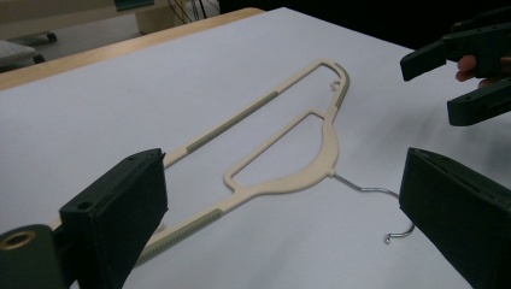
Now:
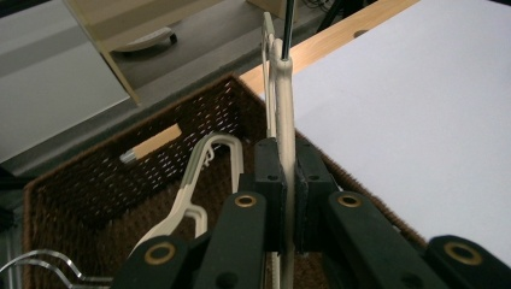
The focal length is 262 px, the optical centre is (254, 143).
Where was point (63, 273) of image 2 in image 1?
out of view
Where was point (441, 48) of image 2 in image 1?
[266, 53]
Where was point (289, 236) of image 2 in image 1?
on the gripper
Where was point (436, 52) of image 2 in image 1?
[260, 55]
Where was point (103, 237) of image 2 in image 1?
out of view
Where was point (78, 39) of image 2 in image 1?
out of view
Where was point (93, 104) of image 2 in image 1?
out of view
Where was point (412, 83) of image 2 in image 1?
[221, 83]
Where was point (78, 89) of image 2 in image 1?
out of view
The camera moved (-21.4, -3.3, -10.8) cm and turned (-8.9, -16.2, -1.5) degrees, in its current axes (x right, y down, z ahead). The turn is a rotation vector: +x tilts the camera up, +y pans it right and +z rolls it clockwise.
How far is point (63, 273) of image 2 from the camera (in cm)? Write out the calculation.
Same point in image 1: out of view, so can't triangulate
Estimated depth ≈ 24.0 cm
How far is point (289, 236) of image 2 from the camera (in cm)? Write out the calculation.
Same point in image 1: it moves with the camera, so can't triangulate
Estimated depth ≈ 8.6 cm
